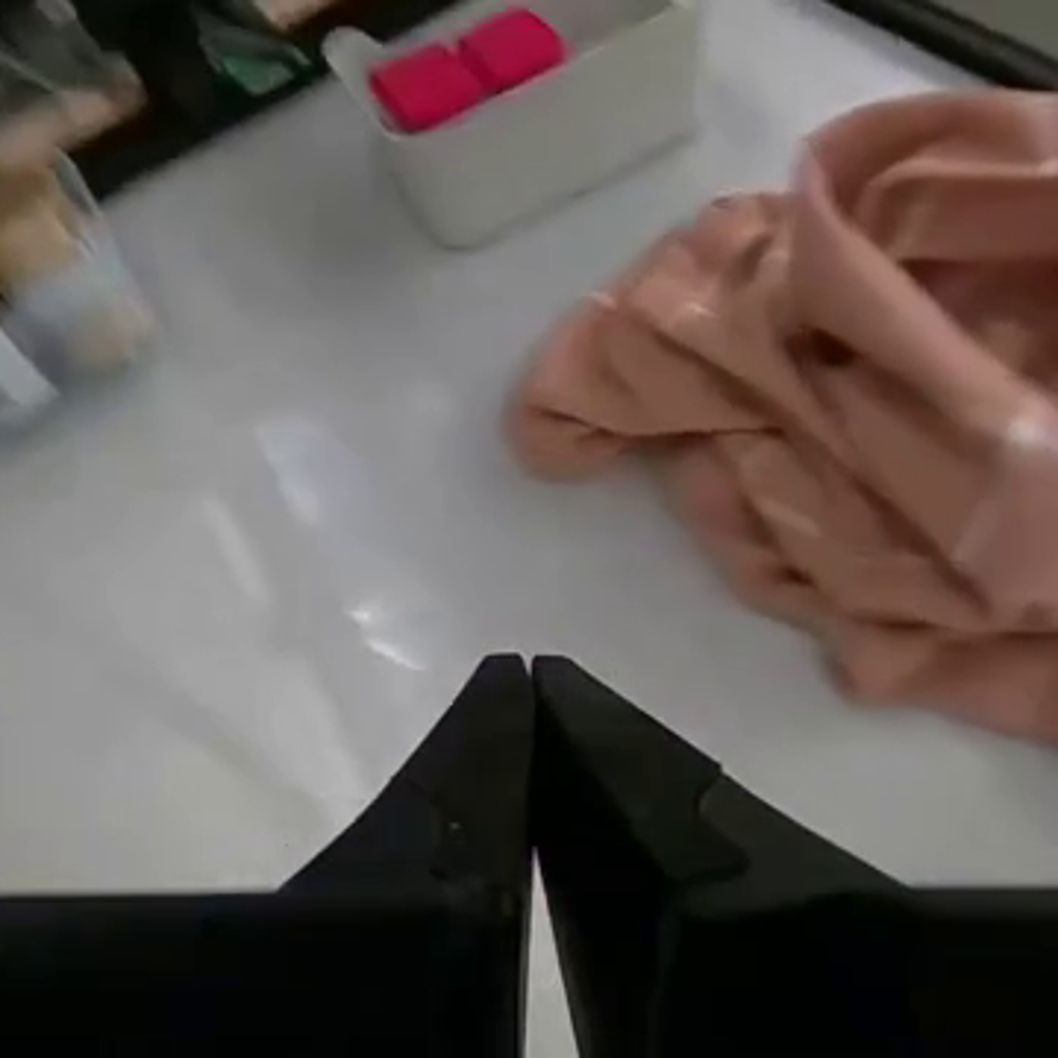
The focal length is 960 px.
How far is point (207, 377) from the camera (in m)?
0.553
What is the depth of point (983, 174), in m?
0.311
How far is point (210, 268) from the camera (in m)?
0.609
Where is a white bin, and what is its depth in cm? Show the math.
Pixel: (553, 133)
Opposite edges: (379, 142), (693, 94)
Apparent size = sqrt((693 - 379)^2 + (142 - 94)^2) = 318 px
True size: about 18.1 cm
Depth = focal length * true size / apparent size = 960 * 18.1 / 318 = 54.6 cm
